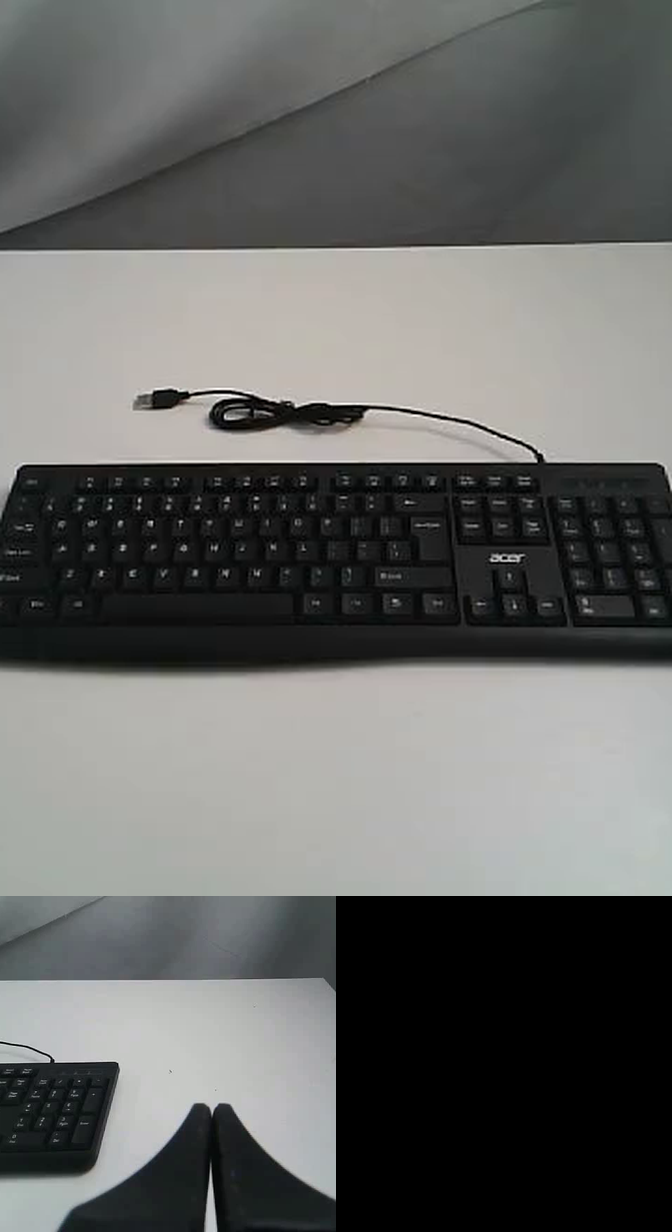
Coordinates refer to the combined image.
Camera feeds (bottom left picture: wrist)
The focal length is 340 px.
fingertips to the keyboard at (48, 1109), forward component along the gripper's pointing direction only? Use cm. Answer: Around 19.9 cm forward.
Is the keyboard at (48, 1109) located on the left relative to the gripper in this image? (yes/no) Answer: Yes.
